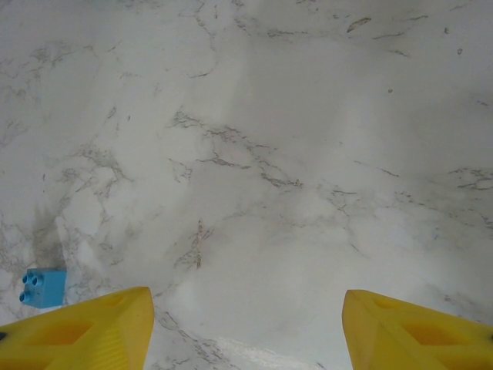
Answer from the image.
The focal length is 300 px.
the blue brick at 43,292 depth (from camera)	0.27 m
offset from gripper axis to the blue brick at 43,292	left by 0.18 m and down by 0.12 m
